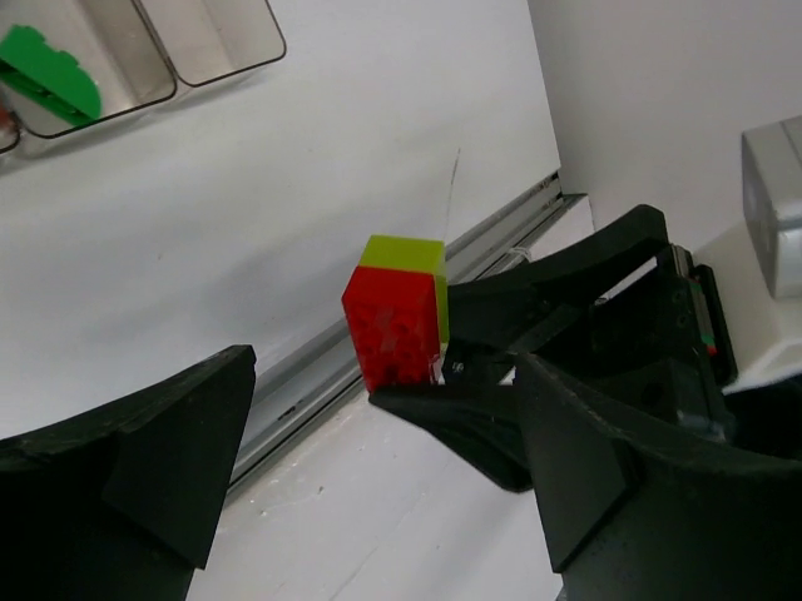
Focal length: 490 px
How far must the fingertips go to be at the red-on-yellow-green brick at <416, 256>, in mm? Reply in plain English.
Measured from the fingertips, the red-on-yellow-green brick at <416, 256> is 61 millimeters away.
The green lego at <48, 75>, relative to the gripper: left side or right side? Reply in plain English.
To center on the green lego at <48, 75>, the arm must translate left.
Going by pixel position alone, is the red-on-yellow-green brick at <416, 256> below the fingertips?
No.
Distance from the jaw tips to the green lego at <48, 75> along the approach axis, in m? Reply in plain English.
The forward offset of the green lego at <48, 75> from the gripper's fingertips along the tool axis is 0.156 meters.
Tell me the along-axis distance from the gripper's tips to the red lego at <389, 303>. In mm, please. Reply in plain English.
The fingertips would draw even with the red lego at <389, 303> after a forward move of 34 millimeters.
